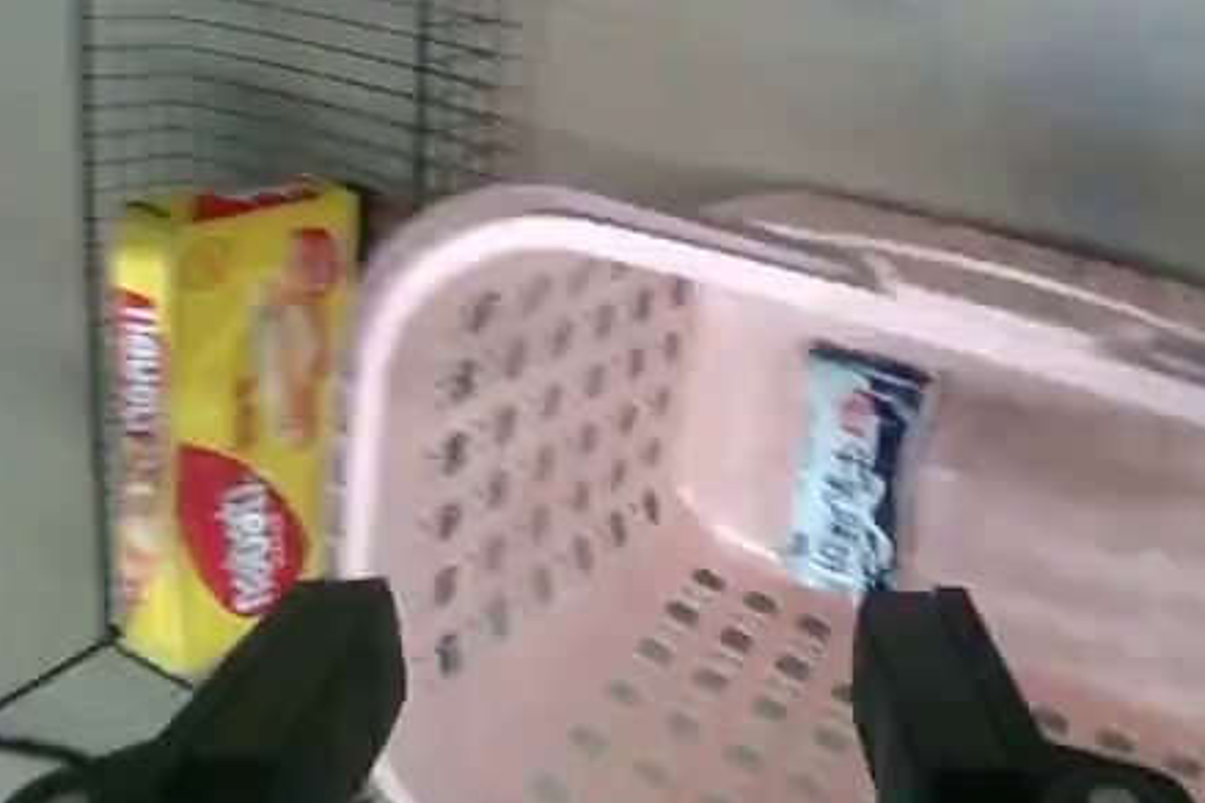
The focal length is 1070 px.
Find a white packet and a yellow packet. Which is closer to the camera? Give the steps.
White packet: pixel (851, 468), depth ≈ 37.7 cm
Yellow packet: pixel (229, 413), depth ≈ 43.3 cm
Compare the depths: 37.7 < 43.3
Closer to the camera: white packet
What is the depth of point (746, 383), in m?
0.410
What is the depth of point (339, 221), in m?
0.449
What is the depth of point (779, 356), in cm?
40.2
